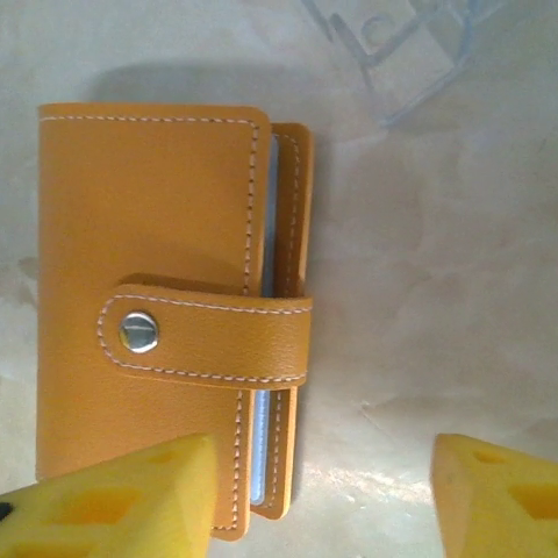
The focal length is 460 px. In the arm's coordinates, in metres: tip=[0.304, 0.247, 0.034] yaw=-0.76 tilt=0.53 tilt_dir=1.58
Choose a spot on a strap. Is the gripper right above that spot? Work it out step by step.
Strap: pixel (207, 337)
Going straight down, the gripper lands at: (362, 414)
Error right in the image ≈ -0.028 m
Error up in the image ≈ 0.023 m
Image right, in the arm's axes = (cos(yaw), sin(yaw)) = (cos(-0.76), sin(-0.76)) = (0.725, -0.689)
Image up, in the arm's axes = (-sin(yaw), cos(yaw)) = (0.689, 0.725)
Move = error right × image right + error up × image up = -0.028 × (0.725, -0.689) + 0.023 × (0.689, 0.725) = (-0.004, 0.036) m
Target = tip + move = (0.304, 0.247) + (-0.004, 0.036) = (0.300, 0.283) m
Distance to move = √((-0.004)² + 0.036²) = 0.036 m
Lined up (within 0.02 m)? 0.036 ≥ 0.02, so no
